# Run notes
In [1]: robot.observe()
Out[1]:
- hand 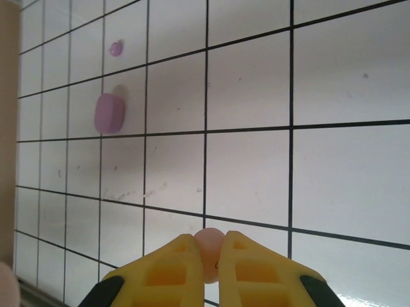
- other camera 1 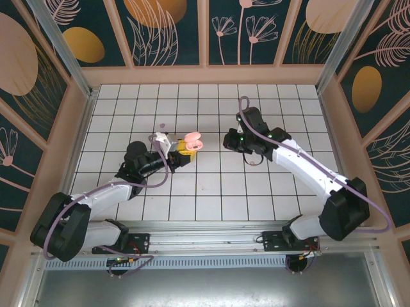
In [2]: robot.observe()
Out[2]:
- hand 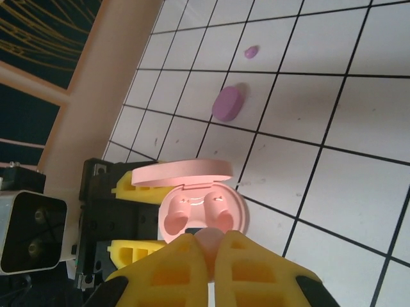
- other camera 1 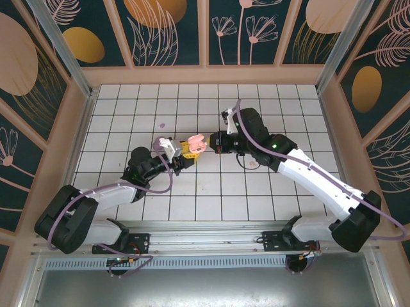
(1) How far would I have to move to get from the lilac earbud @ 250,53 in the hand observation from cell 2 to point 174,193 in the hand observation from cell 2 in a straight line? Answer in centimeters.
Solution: approx 35cm
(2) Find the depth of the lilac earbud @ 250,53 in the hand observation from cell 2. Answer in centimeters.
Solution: It's 43cm away.
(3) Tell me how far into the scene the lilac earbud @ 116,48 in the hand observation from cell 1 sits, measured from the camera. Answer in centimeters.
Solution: Approximately 38cm.
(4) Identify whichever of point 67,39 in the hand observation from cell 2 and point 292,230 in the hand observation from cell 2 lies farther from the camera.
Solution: Probably point 67,39 in the hand observation from cell 2.
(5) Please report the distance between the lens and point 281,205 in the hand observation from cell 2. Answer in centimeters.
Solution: That's 34cm.
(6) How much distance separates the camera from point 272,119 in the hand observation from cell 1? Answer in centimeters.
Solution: The camera is 26cm from point 272,119 in the hand observation from cell 1.
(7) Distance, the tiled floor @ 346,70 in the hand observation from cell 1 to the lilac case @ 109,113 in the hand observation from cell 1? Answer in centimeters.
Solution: 30cm or so.
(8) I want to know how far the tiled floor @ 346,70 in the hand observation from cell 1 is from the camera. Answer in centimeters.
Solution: The depth is 22cm.
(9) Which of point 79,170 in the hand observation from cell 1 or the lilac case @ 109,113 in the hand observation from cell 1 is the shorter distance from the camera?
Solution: Looks like the lilac case @ 109,113 in the hand observation from cell 1.
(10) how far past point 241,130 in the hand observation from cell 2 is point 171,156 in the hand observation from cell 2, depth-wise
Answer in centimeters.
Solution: Point 171,156 in the hand observation from cell 2 is farther by 9cm.
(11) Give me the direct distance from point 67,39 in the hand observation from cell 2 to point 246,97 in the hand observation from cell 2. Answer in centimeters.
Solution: roughly 47cm
